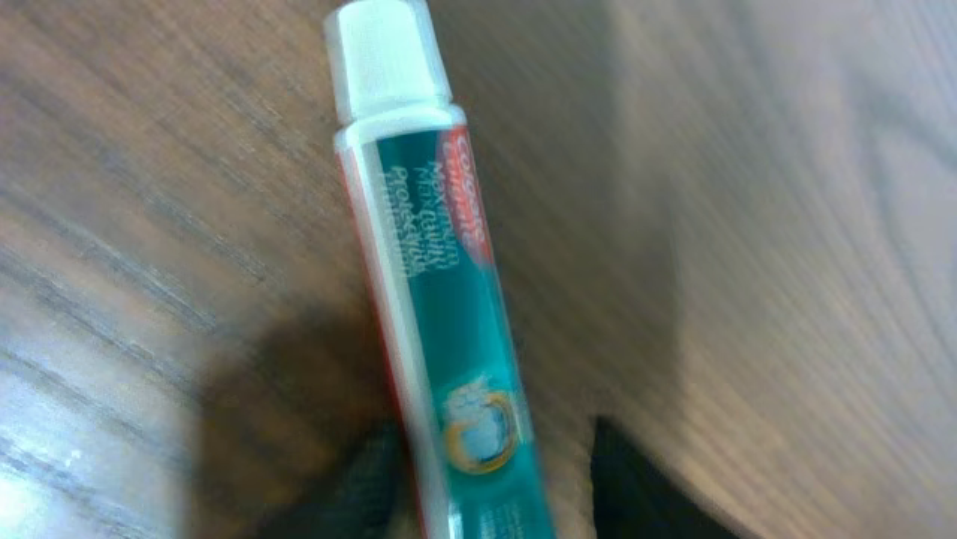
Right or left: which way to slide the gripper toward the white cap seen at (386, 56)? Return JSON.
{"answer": "left"}
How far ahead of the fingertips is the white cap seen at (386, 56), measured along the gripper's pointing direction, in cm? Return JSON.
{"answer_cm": 2.4}
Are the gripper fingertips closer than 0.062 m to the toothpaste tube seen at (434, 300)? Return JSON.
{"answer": true}
